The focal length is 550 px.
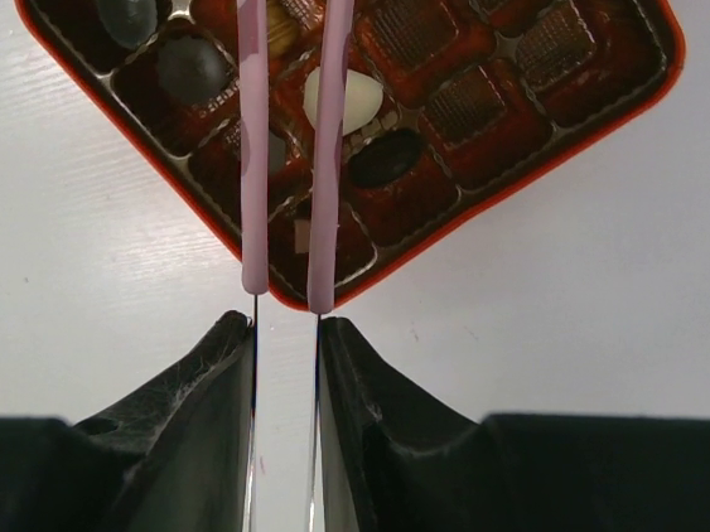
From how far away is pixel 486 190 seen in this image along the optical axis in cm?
22.8

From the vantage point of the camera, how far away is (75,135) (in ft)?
0.87

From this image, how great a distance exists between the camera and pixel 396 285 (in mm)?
318

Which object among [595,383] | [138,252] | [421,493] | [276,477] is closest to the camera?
[421,493]

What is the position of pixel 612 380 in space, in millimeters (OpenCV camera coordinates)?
(159, 71, 358)

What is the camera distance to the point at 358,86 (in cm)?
22.6

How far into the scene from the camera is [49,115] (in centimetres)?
26.0

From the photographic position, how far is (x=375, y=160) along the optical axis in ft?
0.78

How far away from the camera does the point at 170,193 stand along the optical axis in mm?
283

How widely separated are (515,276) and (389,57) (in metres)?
0.15

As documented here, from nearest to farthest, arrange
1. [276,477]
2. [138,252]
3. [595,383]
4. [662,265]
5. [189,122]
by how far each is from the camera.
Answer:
[189,122], [138,252], [662,265], [595,383], [276,477]

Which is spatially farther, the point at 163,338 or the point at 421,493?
the point at 163,338

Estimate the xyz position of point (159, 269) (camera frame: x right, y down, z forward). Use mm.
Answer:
(-113, 2, 304)

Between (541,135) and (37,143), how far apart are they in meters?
0.24

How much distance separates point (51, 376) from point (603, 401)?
356 millimetres

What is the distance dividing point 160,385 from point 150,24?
17.0cm

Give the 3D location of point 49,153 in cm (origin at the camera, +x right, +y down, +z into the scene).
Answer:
(-16.0, -5.9, 26.8)

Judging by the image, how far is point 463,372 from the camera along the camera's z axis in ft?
1.15

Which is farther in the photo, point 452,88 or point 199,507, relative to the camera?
point 452,88

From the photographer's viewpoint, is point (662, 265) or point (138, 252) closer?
point (138, 252)

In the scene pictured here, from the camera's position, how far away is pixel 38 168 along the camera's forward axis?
0.891 feet

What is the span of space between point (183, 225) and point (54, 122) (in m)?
0.08

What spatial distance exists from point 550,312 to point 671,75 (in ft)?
0.52
